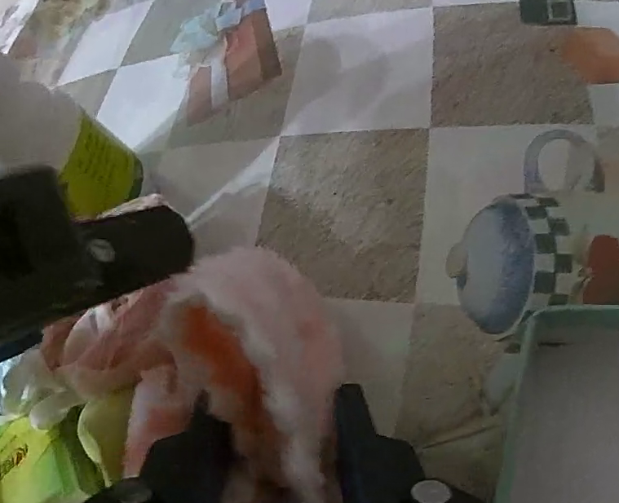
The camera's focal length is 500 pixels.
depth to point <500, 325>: 14 cm
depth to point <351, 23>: 21 cm
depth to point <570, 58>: 17 cm
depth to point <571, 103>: 16 cm
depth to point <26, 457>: 14 cm
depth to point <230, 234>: 19 cm
